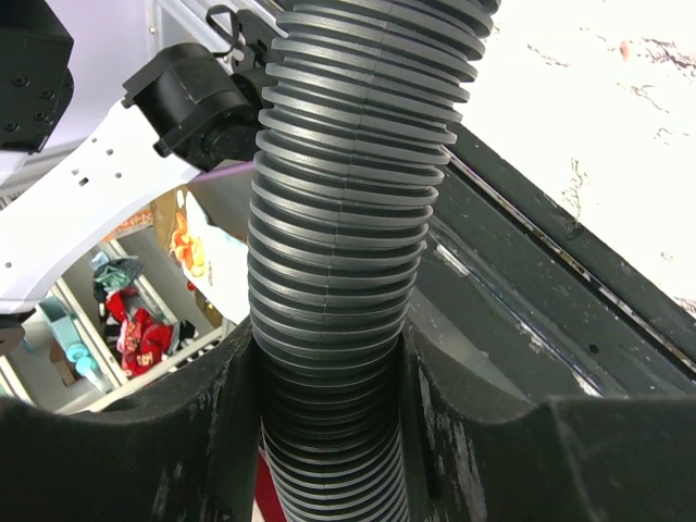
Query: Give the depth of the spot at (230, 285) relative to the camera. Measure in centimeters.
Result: 63.6 cm.
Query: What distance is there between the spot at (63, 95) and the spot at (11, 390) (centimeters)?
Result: 191.8 cm.
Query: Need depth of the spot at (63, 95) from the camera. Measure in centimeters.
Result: 21.1 cm.
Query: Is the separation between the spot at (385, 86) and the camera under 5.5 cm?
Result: No.
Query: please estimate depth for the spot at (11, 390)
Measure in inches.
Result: 63.9 in.
